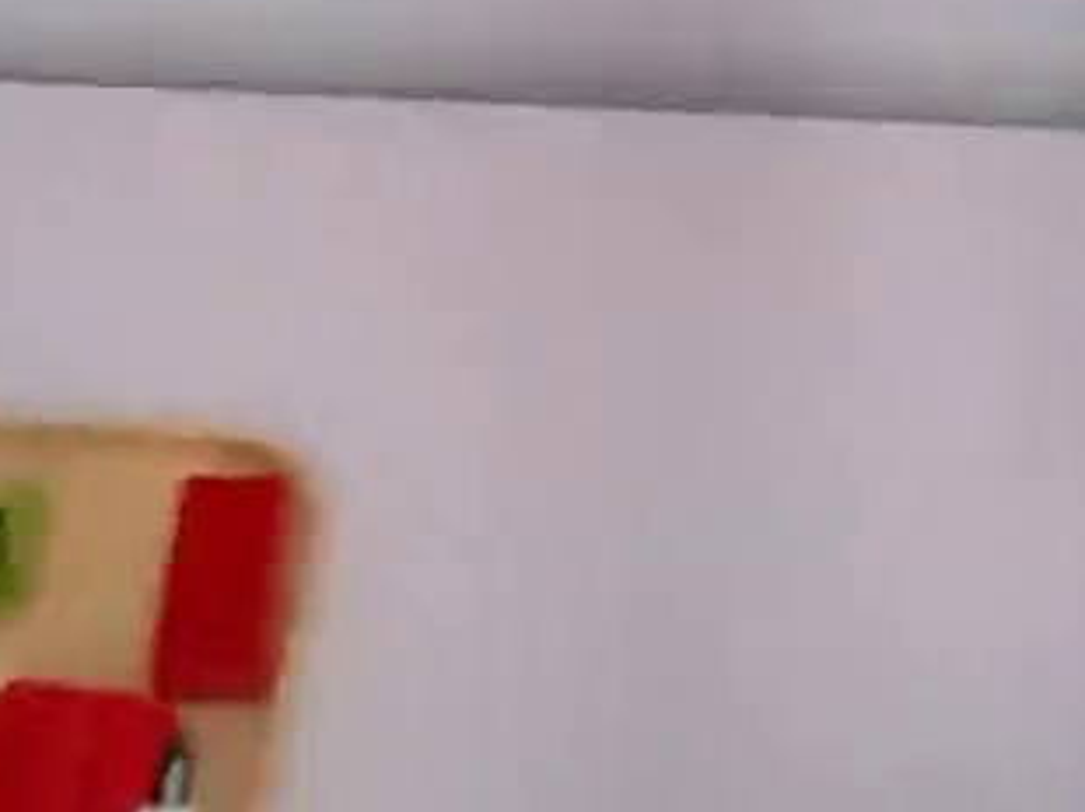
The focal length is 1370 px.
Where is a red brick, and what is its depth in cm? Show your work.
Pixel: (222, 586)
Edge pixels: (216, 702), (236, 475)
Apparent size = sqrt((236 - 216)^2 + (702 - 475)^2) = 228 px
Physical size ≈ 6.7 cm
Depth = focal length * physical size / apparent size = 1370 * 6.7 / 228 = 40.3 cm
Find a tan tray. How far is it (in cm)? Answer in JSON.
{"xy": [33, 439], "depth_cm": 45.5}
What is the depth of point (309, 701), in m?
0.40
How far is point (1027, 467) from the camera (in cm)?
45.1
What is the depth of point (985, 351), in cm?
48.3
